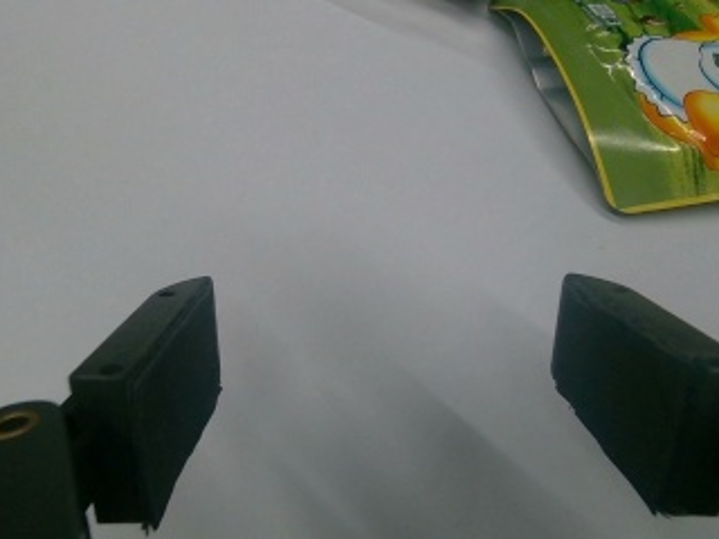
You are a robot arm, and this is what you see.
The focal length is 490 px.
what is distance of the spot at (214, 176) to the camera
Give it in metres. The depth is 0.173 m.
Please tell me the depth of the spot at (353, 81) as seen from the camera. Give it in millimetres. Maybe 206 mm.
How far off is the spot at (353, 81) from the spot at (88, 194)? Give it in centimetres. It's about 11.3 cm.
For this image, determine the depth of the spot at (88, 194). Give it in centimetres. Its depth is about 16.7 cm.
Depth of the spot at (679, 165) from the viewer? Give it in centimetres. It's roughly 16.3 cm from the lens.
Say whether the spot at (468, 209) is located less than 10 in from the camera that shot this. yes
